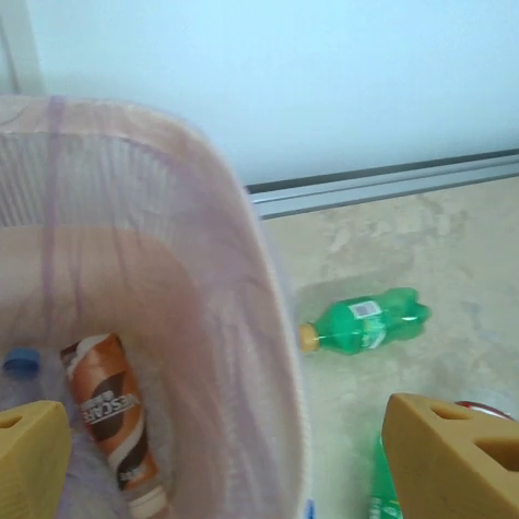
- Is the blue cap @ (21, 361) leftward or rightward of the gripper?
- Left.
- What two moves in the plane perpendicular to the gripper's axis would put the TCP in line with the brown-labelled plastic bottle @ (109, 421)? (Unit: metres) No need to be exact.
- Left: 0.10 metres, then down: 0.22 metres.
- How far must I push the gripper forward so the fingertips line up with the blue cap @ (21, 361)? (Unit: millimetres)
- Roughly 257 millimetres.
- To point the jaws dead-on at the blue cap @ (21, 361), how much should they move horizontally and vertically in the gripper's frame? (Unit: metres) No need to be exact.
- Left: 0.20 metres, then down: 0.20 metres.
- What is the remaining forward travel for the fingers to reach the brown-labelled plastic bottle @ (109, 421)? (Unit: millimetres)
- Roughly 200 millimetres.
